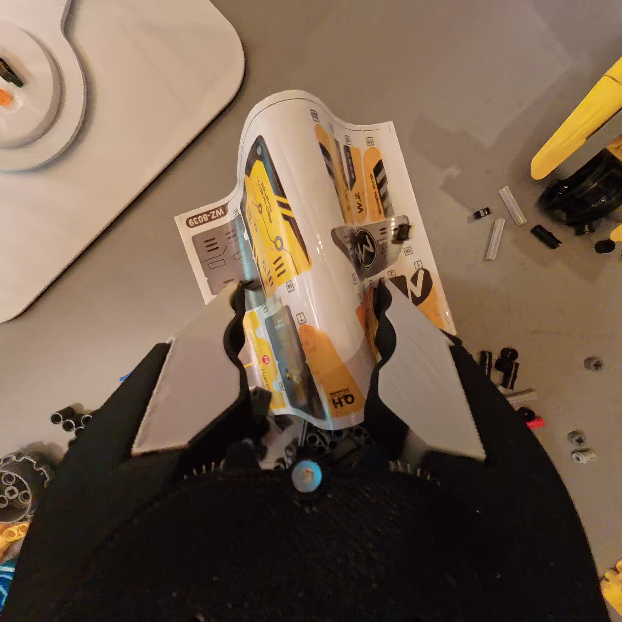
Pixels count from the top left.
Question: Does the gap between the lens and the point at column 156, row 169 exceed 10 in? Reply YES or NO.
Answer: NO

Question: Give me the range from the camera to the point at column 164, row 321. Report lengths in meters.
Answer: 0.155 m

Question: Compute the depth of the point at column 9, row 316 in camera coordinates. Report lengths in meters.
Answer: 0.151 m

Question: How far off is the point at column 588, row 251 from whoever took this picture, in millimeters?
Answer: 151 mm

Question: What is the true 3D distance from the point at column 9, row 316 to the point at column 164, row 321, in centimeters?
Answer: 8.8 cm

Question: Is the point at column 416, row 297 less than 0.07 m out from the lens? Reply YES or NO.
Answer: NO

